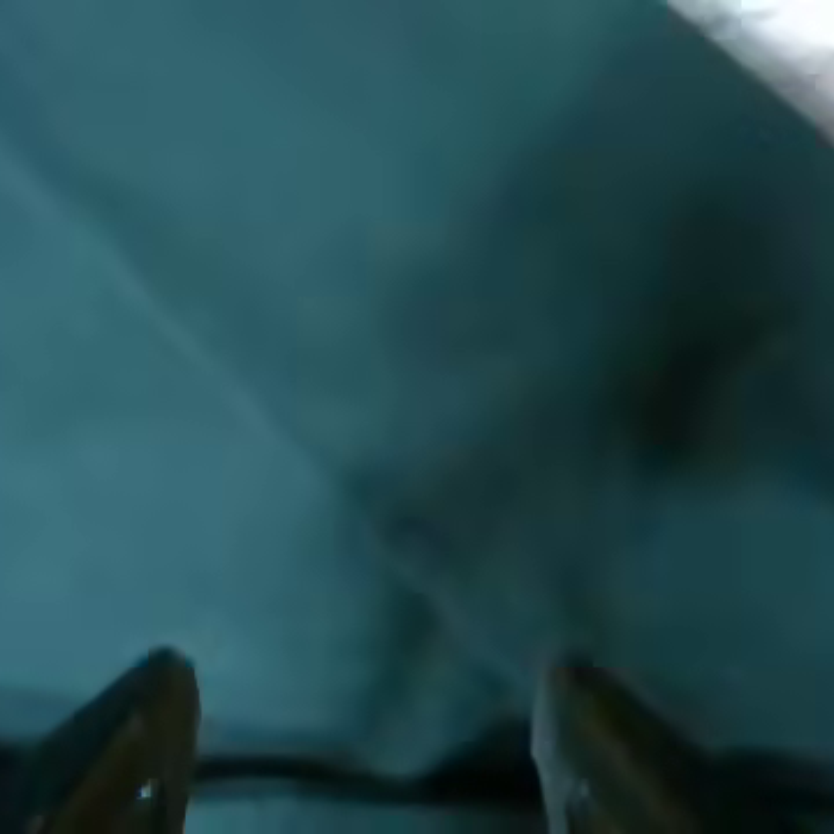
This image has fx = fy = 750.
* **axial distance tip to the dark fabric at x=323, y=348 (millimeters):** 49
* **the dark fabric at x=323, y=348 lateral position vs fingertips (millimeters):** left 7
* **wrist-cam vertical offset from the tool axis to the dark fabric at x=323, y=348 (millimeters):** up 28
